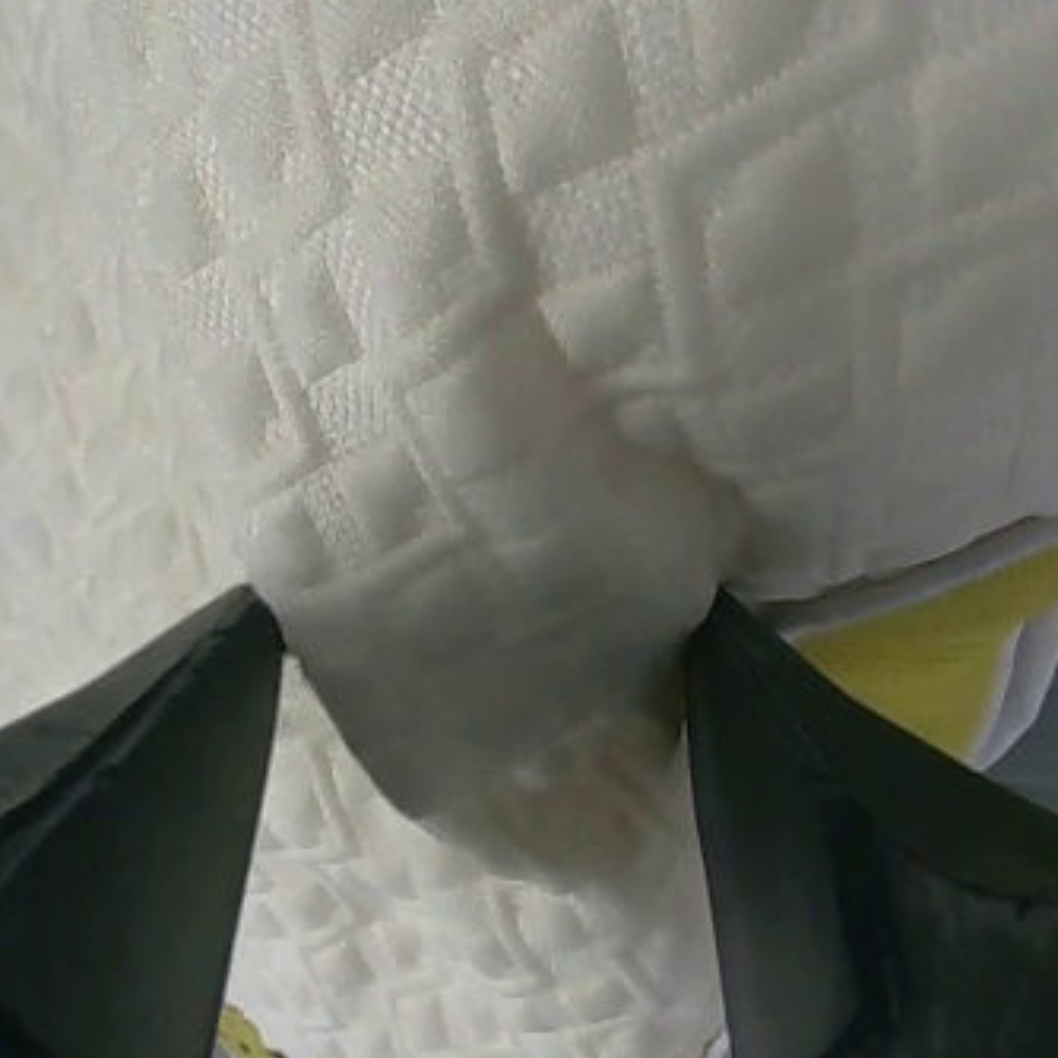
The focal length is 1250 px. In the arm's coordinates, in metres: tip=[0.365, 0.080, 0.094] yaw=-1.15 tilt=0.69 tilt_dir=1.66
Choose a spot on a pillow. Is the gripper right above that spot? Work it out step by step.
Pillow: pixel (752, 121)
Where the gripper would land: (478, 613)
Gap right in the image ≈ 0.027 m
Gap up in the image ≈ 0.068 m
Image right, in the arm's axes = (cos(yaw), sin(yaw)) = (cos(-1.15), sin(-1.15)) = (0.408, -0.913)
Image up, in the arm's axes = (-sin(yaw), cos(yaw)) = (0.913, 0.408)
Move = gap right × image right + gap up × image up = 0.027 × (0.408, -0.913) + 0.068 × (0.913, 0.408) = (0.073, 0.003) m
Target = tip + move = (0.365, 0.080) + (0.073, 0.003) = (0.438, 0.083) m
Length of the move = √(0.073² + 0.003²) = 0.073 m
Lined up (within 0.02 m)? 0.073 ≥ 0.02, so no
